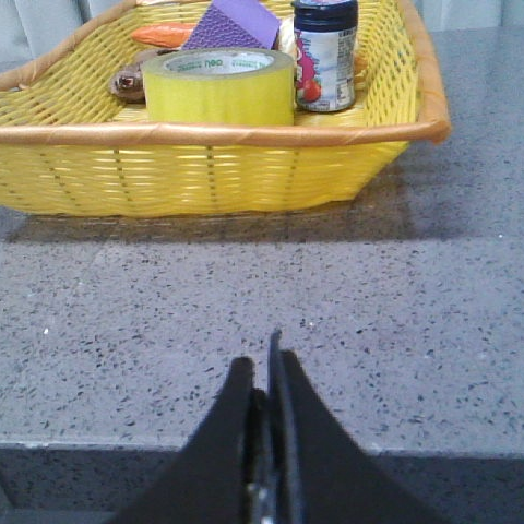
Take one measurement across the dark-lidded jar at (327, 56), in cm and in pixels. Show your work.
Actual size ≈ 4.3 cm
Edge pixels: (297, 56), (354, 56)
Size in pixels = 354 − 297 = 57 px
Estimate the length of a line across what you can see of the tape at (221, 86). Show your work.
Actual size ≈ 10.6 cm
Edge pixels: (143, 86), (294, 86)
Size in pixels = 294 − 143 = 151 px
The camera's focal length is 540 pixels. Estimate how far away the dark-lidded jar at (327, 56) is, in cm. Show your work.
Depth = focal length × actual size ÷ size in pixels = 540 × 4.3 ÷ 57 = 40.7 cm
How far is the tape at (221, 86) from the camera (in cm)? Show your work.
Depth = focal length × actual size ÷ size in pixels = 540 × 10.6 ÷ 151 = 37.9 cm
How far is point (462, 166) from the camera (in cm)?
34.6
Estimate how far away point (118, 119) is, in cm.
46.4
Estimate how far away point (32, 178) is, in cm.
29.0
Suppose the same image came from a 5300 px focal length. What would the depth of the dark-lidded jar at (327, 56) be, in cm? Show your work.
Depth = focal length × actual size ÷ size in pixels = 5300 × 4.3 ÷ 57 = 399.8 cm
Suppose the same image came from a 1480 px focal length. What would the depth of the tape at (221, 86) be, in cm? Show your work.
Depth = focal length × actual size ÷ size in pixels = 1480 × 10.6 ÷ 151 = 103.9 cm
